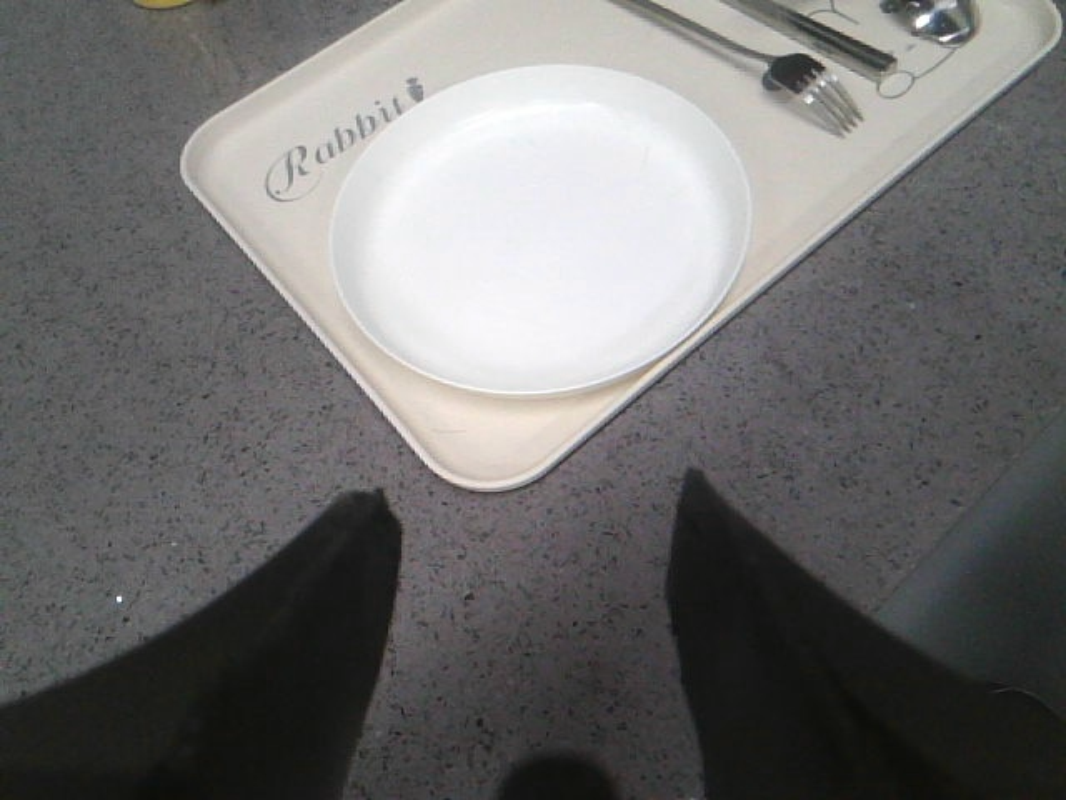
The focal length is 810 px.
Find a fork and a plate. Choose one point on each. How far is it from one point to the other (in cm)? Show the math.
Fork: pixel (797, 74), depth ≈ 39.8 cm
Plate: pixel (542, 229), depth ≈ 37.2 cm
Offset across the image ≈ 14.6 cm
Depth offset = 39.8 − 37.2 = 2.6 cm
Straight-line distance = √(offset across the image² + depth offset²) = √(14.6² + 2.6²) = 14.8 cm
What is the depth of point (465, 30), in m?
0.455
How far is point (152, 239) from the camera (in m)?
0.404
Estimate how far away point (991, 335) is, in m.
0.323
